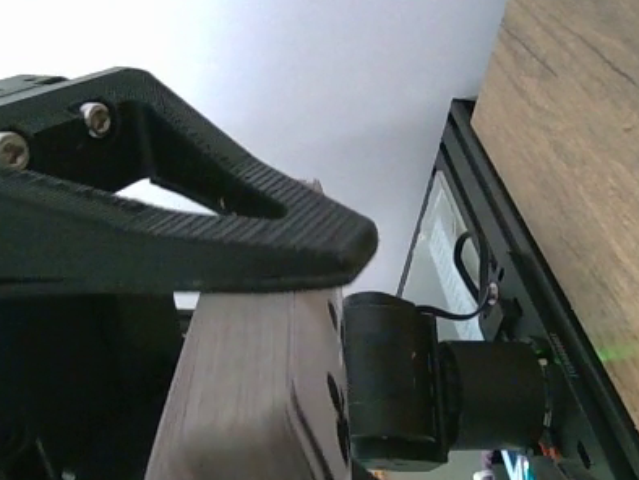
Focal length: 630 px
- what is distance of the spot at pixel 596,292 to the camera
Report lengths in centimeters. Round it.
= 32
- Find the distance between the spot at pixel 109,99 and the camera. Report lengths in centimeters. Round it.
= 13
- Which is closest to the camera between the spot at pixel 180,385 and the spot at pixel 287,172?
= spot at pixel 180,385
